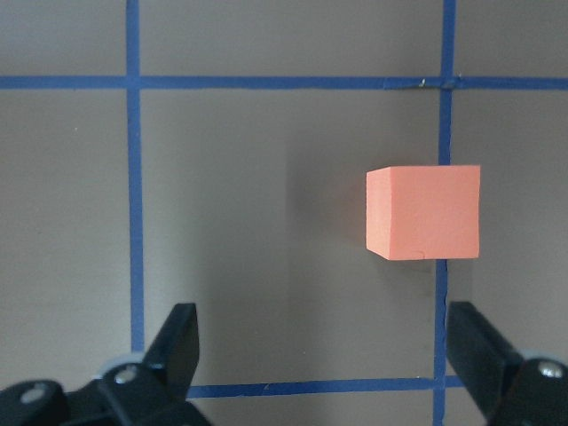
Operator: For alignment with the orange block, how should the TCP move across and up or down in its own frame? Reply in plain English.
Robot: Move the gripper 0.071 meters to the right and 0.018 meters up.
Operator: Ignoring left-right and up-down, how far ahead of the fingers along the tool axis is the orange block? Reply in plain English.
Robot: Around 0.117 meters to go.
